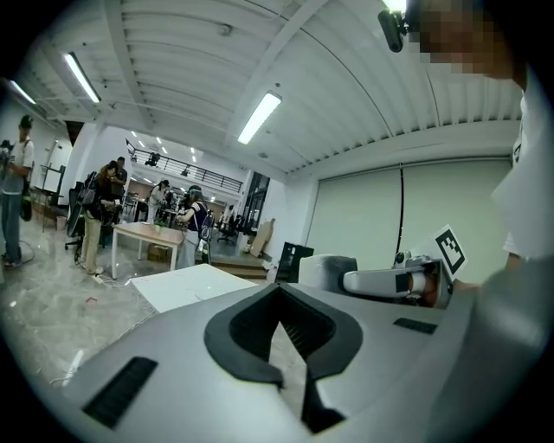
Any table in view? Yes
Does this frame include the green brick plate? No
